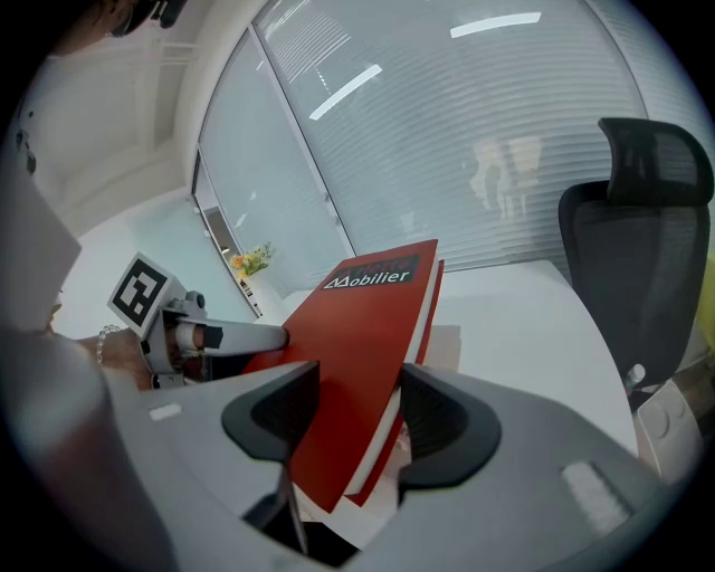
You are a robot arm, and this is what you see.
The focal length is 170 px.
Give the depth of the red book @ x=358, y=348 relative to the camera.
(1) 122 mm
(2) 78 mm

1

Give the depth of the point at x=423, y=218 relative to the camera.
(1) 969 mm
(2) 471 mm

2

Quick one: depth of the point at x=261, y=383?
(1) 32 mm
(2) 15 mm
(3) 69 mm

3

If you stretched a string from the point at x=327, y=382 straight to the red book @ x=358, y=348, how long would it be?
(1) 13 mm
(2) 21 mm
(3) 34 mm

3

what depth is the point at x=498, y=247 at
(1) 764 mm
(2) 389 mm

2

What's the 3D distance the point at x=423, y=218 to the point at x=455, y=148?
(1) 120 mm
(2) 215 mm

2

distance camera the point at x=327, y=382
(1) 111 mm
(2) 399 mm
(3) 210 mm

1

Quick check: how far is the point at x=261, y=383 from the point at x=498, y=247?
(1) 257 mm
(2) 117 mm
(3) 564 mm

3

